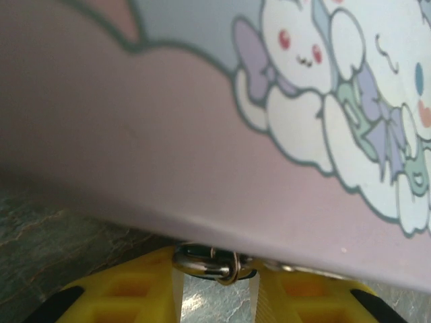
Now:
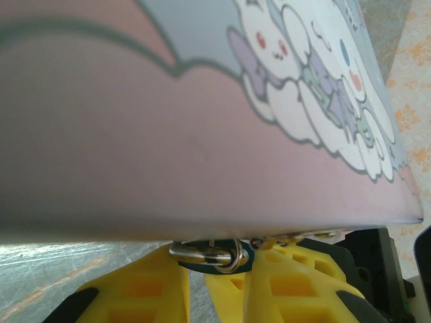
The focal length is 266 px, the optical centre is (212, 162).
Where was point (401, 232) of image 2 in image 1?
out of view
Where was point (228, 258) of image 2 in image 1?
moved
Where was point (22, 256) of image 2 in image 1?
out of view
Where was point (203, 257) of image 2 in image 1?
moved
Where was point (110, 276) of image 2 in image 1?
on the gripper
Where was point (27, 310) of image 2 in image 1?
out of view
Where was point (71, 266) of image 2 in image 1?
out of view
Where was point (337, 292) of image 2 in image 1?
on the gripper
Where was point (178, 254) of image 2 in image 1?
on the gripper
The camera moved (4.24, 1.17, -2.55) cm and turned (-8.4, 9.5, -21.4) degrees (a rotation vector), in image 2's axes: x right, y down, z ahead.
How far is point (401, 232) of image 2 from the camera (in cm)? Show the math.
Match in image 1: out of view, so can't triangulate
Depth by eye ≈ 55.7 cm
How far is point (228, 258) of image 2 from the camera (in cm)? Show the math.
Match in image 1: it moved, so can't triangulate
Depth by eye ≈ 7.3 cm
